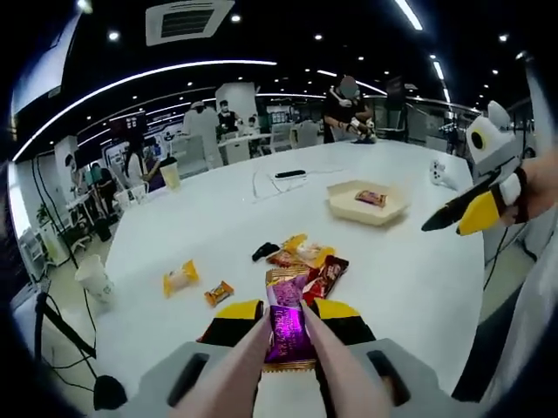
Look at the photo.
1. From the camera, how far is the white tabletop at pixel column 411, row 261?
24.9 cm.
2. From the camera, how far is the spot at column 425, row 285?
20.1 cm.
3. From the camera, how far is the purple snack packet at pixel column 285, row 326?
8.8 cm.
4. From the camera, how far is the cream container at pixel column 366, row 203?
43.7 cm.
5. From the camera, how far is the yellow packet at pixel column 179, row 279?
24.9 cm.
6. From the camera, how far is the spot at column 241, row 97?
474.6 cm.
